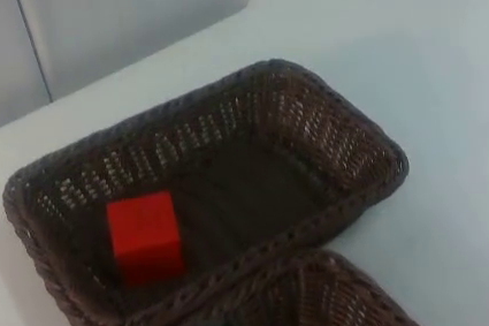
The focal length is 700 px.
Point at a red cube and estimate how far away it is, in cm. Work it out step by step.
Location: (144, 226)
Opposite edges: (137, 198), (154, 281)
Apparent span = √((154 - 137)² + (281 - 198)²) = 85 px
Actual span ≈ 6.6 cm
Distance = focal length · actual span / apparent span = 700 · 6.6 / 85 = 54.4 cm
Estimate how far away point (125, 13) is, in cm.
77.0
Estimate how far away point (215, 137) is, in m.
0.65
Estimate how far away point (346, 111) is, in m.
0.61
